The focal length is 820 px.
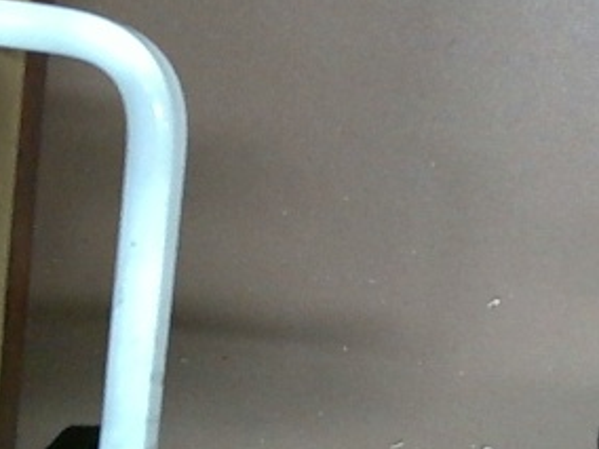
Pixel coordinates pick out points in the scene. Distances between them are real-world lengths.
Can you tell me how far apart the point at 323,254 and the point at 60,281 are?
92 mm

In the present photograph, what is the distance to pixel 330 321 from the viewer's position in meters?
0.292

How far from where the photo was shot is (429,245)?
28.4cm

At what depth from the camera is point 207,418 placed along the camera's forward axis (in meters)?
0.303

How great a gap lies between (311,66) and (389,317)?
0.092 m

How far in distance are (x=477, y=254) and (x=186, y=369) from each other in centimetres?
11.0

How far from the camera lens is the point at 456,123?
0.276 meters

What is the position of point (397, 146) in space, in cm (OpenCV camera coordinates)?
(3.4, -2.7, 27.9)

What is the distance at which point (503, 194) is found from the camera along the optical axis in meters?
0.279

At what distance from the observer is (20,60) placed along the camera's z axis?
0.141m

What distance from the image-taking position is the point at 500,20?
0.268 m

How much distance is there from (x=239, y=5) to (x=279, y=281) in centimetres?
9.6

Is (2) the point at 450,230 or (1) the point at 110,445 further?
(2) the point at 450,230

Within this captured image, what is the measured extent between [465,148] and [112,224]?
0.408 feet

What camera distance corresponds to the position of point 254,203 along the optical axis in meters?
0.288

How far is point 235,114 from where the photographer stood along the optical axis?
283 millimetres

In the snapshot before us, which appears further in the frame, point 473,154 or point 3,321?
point 473,154

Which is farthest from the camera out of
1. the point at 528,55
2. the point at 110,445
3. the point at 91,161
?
the point at 91,161

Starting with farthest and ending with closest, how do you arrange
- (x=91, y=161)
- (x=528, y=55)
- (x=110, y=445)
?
(x=91, y=161) > (x=528, y=55) > (x=110, y=445)

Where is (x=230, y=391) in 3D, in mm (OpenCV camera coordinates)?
(-23, 58, 300)

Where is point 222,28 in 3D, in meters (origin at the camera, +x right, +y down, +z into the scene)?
(-0.025, -0.067, 0.278)

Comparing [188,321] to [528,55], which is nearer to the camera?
[528,55]

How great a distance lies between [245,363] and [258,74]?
10.1 centimetres
